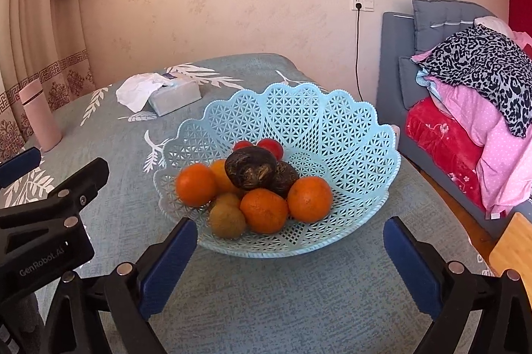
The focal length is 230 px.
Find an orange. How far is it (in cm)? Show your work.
Position in the image: (310, 196)
Edges: (304, 177), (315, 221)
Apparent span = √((315 - 304)² + (221 - 177)²) = 45 px
True span ≈ 3.7 cm
Depth = focal length × true span / apparent span = 230 × 3.7 / 45 = 18.9 cm
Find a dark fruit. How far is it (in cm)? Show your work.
Position in the image: (252, 165)
Edges: (225, 172), (276, 163)
Apparent span = √((276 - 225)² + (172 - 163)²) = 52 px
True span ≈ 4.1 cm
Depth = focal length × true span / apparent span = 230 × 4.1 / 52 = 18.1 cm
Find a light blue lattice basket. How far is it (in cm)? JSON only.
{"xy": [331, 136], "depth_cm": 25.5}
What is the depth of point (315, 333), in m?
0.117
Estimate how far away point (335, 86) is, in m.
1.388
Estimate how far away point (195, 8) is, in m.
0.879
